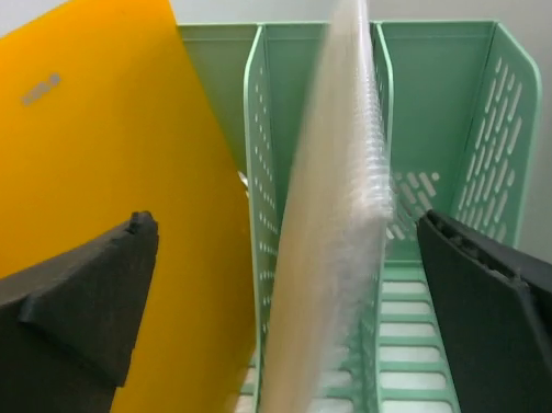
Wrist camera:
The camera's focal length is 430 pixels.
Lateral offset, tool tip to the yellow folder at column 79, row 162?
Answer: That's 102 mm left.
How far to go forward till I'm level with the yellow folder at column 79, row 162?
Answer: The yellow folder at column 79, row 162 is 56 mm ahead.
